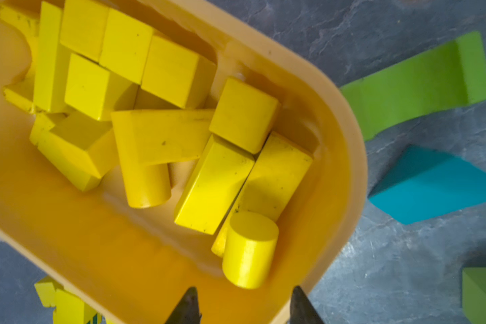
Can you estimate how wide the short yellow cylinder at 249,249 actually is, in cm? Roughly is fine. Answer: Approximately 3 centimetres
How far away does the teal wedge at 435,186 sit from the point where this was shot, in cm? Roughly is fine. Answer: Approximately 11 centimetres
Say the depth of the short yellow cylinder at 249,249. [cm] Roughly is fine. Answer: Approximately 12 centimetres
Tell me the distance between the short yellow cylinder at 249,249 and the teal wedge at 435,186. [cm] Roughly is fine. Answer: Approximately 10 centimetres
